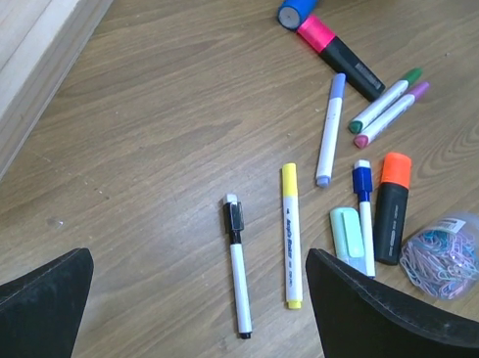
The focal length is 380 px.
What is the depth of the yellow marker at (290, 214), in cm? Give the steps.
Actual size ≈ 12.3 cm
Edges: (289, 163), (294, 309)
Size in the image = √((294 - 289)² + (309 - 163)²) = 146 px
Distance from the camera = focal length × actual size / size in the image = 380 × 12.3 / 146 = 32.0 cm
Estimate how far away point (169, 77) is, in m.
0.336
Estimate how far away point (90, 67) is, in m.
0.319
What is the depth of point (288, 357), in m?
0.294
